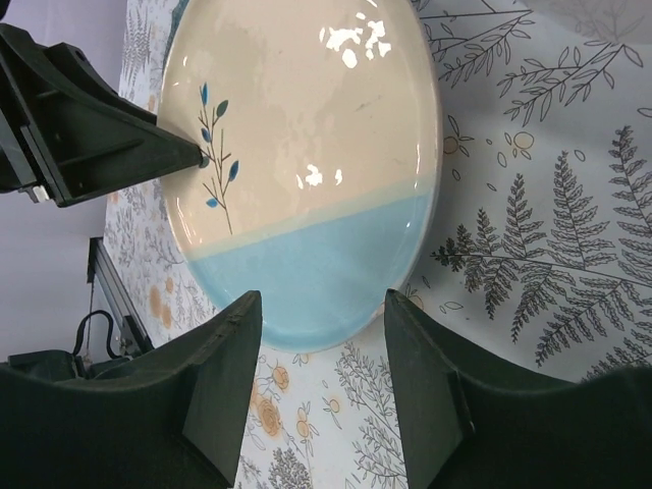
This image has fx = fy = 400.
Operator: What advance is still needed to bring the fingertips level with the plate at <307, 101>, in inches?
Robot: The approach depth from the fingertips to the plate at <307, 101> is about 4 inches.
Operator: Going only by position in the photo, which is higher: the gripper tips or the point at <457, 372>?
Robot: The gripper tips are higher in the photo.
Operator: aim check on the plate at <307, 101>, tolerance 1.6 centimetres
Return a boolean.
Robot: false
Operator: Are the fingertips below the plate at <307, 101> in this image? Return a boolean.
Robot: True.
